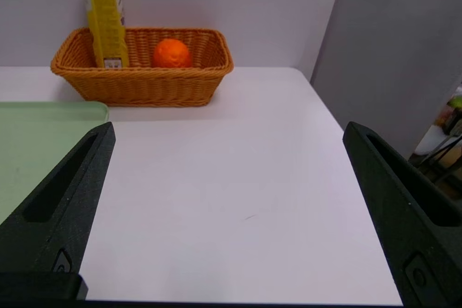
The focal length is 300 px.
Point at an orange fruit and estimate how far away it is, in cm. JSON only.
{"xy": [172, 56], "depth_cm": 52.5}
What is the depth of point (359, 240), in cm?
34.5
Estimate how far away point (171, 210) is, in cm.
36.4
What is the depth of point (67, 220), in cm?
7.7
